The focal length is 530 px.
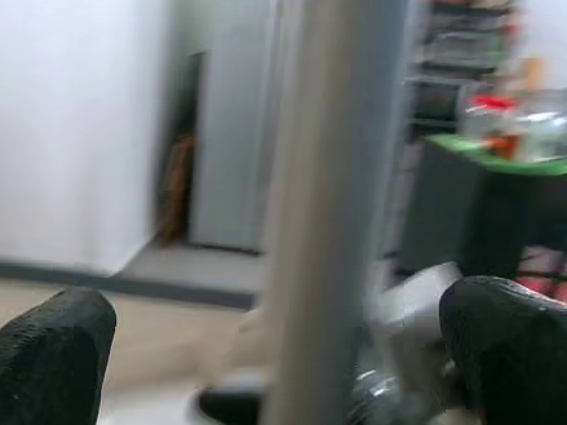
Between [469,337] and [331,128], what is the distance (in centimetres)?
8.5

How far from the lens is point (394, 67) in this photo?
0.157 m

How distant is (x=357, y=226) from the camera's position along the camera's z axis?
16.5 centimetres

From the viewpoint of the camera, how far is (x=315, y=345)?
6.55 inches

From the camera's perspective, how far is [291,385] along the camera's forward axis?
0.169m

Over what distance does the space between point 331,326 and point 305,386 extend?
22 mm

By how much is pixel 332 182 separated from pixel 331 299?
1.45 inches

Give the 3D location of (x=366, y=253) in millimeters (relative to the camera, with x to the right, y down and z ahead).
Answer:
(26, 13, 168)

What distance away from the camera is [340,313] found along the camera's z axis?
0.168 meters

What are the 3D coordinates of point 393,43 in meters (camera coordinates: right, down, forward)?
(0.031, -0.048, 0.155)

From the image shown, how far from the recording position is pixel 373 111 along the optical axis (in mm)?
158

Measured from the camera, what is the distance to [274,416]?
0.569 feet

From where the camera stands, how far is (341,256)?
166mm

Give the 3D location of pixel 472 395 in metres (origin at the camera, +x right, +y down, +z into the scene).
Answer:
(0.032, 0.031, 0.090)

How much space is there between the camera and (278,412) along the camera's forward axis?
17.3cm
